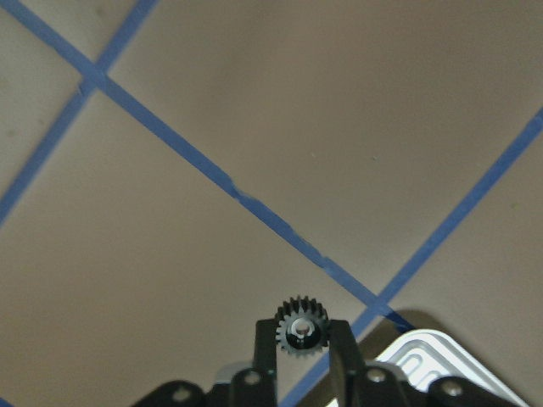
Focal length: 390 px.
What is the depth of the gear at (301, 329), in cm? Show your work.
Physical span ~ 2.1 cm
Edges: (301, 298), (301, 354)
Apparent span = 354 - 298 = 56 px
Depth = focal length * physical span / apparent span = 390 * 2.1 / 56 = 14.6 cm
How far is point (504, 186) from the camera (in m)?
0.262
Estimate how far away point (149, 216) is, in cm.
26.6
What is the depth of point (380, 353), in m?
0.286
